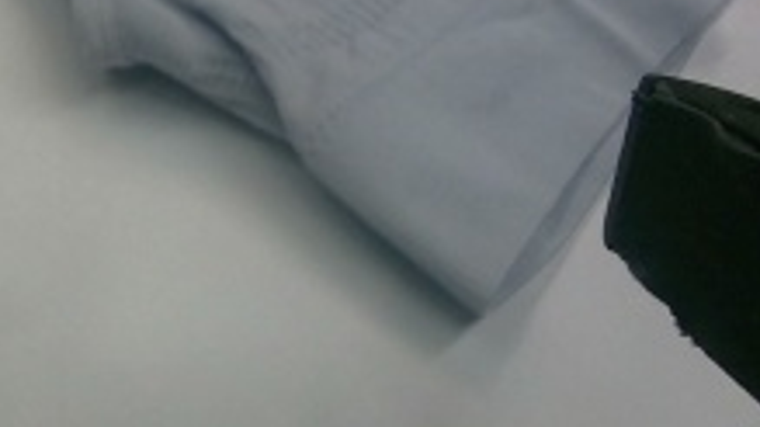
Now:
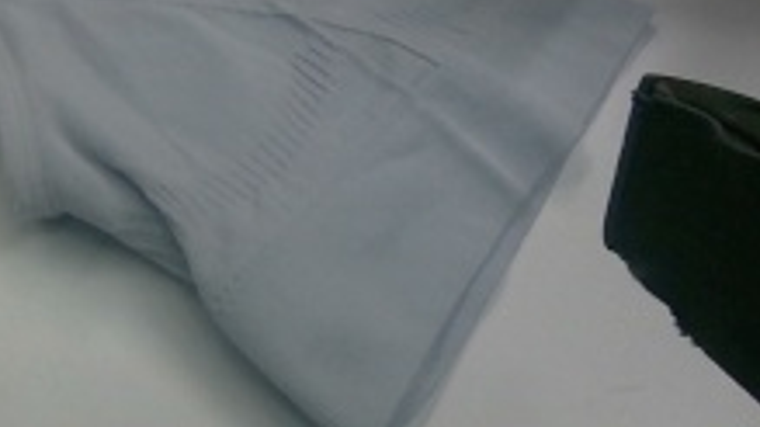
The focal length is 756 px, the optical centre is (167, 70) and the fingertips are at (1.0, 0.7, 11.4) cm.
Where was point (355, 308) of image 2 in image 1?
[466, 157]
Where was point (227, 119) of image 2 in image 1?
out of view
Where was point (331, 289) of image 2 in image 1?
[438, 136]
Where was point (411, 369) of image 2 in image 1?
[532, 224]
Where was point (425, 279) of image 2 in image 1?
[543, 138]
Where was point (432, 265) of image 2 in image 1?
[551, 126]
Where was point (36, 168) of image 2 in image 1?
[108, 8]
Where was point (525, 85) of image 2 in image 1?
out of view
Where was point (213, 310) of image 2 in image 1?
[304, 152]
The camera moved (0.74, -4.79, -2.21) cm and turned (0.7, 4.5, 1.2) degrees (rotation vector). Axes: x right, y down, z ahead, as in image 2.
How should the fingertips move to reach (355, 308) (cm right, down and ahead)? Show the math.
Match in image 1: (466, 157)
Lens distortion: small
Without the rotation = (466, 157) rotated by (-0.7, -4.5, -1.2) degrees = (401, 158)
Disparity in y = 158 − 308 = -150 px
Pixels from centre = 158 − 70 = 88 px
Depth = (focal length × move down − pixels from centre × move ahead) ÷ disparity = (756 × (-4.79) − 88 × (-2.21)) ÷ (-150) = (-3621.24 − (-194.48)) ÷ (-150) = -3426.76 ÷ (-150) = 22.8 cm
Right of the camera = (x − centre x) × depth ÷ focal length = (355 − 167) × 22.8 ÷ 756 = 5.7 cm
Down from the camera = (y − centre y) × depth ÷ focal length = (308 − 70) × 22.8 ÷ 756 = 7.2 cm
From the fingertips = (right, down, depth) − fingertips = (5.7, 7.2, 22.8) − (1.0, 0.7, 11.4) = (4.7, 6.5, 11.4) cm
Is that point where the fingertips would close? no
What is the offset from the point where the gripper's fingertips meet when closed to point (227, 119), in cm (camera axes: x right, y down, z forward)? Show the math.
Match in image 1: out of view, so can't triangulate
Depth by eye ≈ 27.8 cm
Right of the camera = (x − centre x) × depth ÷ focal length = (227 − 167) × 27.8 ÷ 756 = 2.2 cm
Down from the camera = (y − centre y) × depth ÷ focal length = (119 − 70) × 27.8 ÷ 756 = 1.8 cm
From the fingertips = (right, down, depth) − fingertips = (2.2, 1.8, 27.8) − (1.0, 0.7, 11.4) = (1.2, 1.1, 16.4) cm
Is that point where the fingertips would close? no
